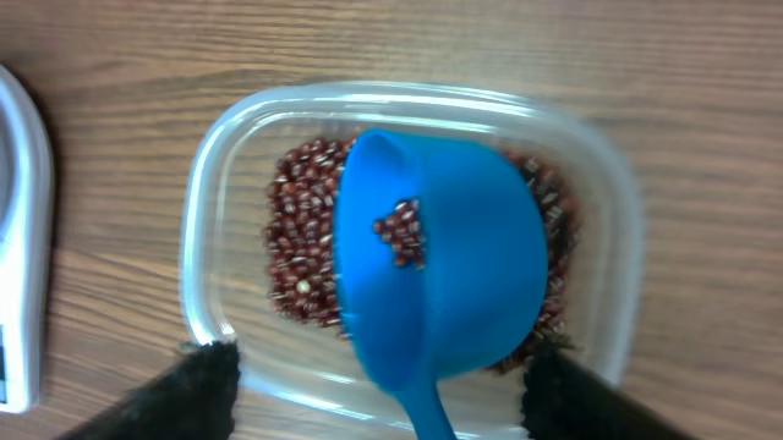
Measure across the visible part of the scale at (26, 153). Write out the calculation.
Actual span: about 19.6 cm
Edges: (26, 93), (26, 410)
Apparent span = 410 - 93 = 317 px
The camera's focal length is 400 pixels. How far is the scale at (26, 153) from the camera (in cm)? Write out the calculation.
Depth = focal length * actual span / apparent span = 400 * 19.6 / 317 = 24.7 cm
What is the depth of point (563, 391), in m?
0.077
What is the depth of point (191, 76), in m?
0.228
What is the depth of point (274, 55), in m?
0.217
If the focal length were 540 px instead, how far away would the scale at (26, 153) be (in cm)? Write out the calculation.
Depth = focal length * actual span / apparent span = 540 * 19.6 / 317 = 33.4 cm
